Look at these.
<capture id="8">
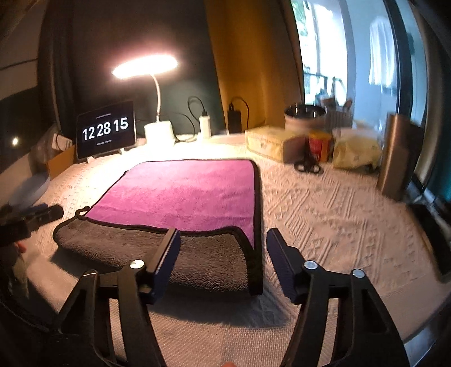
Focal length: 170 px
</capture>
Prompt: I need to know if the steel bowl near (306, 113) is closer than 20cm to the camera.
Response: no

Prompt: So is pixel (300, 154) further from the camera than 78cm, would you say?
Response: no

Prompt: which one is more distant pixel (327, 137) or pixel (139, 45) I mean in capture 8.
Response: I think pixel (139, 45).

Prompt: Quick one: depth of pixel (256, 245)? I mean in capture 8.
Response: Looks like 18.1cm.

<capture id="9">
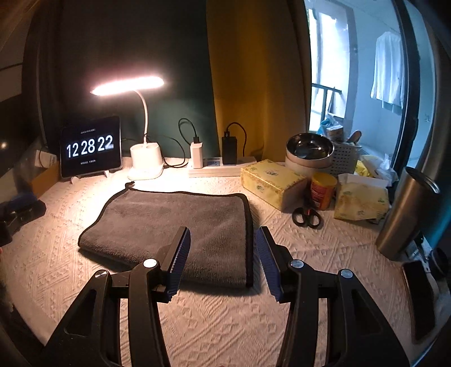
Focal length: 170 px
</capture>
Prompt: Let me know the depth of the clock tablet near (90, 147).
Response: The clock tablet near (90, 147) sits about 42.9cm away.

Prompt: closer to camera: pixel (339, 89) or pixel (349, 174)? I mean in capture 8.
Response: Going with pixel (349, 174).

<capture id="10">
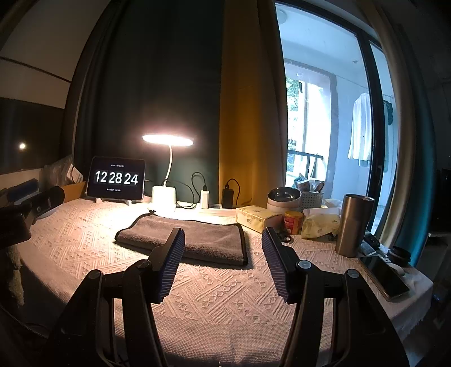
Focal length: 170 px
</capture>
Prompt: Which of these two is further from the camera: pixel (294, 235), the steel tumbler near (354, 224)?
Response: It's pixel (294, 235).

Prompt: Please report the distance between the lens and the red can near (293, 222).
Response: Close to 47.5cm.

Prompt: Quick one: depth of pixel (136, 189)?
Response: Looks like 62.3cm.

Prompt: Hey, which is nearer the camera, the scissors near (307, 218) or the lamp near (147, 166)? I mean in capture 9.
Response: The scissors, it seems.

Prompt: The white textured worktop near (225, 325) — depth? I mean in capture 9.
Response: Roughly 15.1cm.

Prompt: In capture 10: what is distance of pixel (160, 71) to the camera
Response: Looks like 59.0cm.

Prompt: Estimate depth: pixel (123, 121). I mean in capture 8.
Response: Looks like 50.3cm.

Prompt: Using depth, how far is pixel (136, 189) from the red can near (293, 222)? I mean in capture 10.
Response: About 57.5cm apart.

